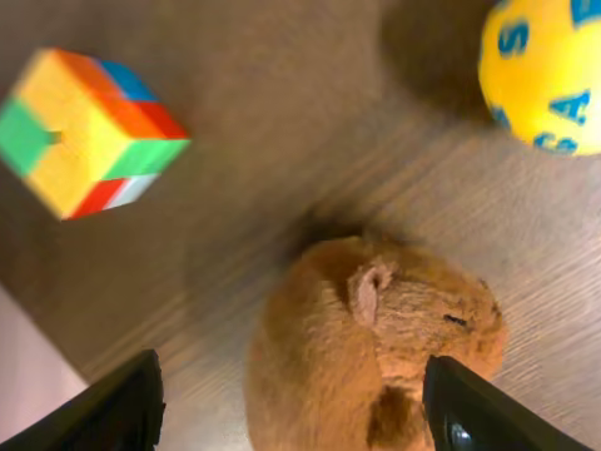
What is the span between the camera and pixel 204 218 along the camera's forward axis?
0.215m

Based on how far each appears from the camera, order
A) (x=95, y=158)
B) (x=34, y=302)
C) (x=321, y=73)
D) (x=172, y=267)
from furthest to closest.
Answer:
(x=34, y=302), (x=172, y=267), (x=321, y=73), (x=95, y=158)

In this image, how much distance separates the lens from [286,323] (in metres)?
0.145

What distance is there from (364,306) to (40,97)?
15.2cm

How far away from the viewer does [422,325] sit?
0.135m

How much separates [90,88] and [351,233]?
130 mm

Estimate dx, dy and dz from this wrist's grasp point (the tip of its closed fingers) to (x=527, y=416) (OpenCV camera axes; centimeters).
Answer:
(3.7, -0.4, -3.0)

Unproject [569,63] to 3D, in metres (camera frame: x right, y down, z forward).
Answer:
(0.077, -0.046, 0.115)

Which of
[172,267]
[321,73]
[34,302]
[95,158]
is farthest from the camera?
[34,302]

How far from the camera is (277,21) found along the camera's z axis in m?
0.185

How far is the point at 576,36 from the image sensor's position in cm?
11.2

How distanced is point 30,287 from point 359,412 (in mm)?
221

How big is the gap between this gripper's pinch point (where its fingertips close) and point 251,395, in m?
0.067

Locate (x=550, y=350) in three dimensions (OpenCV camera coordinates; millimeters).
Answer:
(117, 58, 189)

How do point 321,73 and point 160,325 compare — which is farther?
point 160,325

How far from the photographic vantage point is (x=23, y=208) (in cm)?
24.0

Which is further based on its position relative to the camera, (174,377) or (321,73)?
(174,377)

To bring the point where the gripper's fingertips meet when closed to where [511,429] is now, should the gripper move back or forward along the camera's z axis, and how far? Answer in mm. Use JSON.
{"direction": "back", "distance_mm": 34}

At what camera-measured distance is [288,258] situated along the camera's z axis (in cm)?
20.9

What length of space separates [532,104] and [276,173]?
0.373 ft

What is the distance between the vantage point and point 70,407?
6.5 centimetres

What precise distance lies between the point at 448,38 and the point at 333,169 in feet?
0.244

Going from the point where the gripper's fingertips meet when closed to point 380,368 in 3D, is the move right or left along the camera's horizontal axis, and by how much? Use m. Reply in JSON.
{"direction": "right", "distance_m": 0.028}

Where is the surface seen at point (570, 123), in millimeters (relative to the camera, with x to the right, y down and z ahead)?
(82, -31, 122)

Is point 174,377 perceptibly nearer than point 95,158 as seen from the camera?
No

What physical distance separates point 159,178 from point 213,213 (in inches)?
1.37

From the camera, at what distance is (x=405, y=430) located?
136 millimetres
